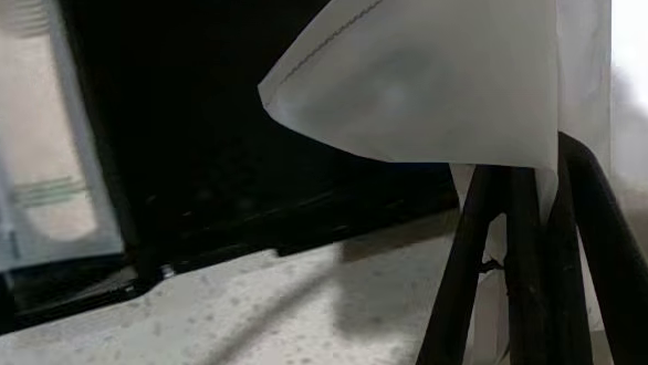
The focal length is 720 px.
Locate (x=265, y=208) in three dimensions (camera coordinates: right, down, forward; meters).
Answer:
(-0.018, 0.008, 0.245)

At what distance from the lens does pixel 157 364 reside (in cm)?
27.7

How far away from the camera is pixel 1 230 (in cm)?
26.4

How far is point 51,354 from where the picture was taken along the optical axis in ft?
0.95

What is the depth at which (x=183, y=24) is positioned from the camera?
0.783 feet

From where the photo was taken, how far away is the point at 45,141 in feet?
0.82

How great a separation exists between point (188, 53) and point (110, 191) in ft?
0.17

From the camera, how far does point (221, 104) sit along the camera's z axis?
0.24 meters

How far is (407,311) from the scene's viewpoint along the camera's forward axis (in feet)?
0.80

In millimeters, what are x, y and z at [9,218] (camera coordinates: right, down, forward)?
(-101, 12, 261)

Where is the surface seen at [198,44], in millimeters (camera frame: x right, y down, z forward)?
(-38, -44, 239)

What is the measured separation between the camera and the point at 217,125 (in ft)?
0.80

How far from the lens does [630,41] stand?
31.2cm
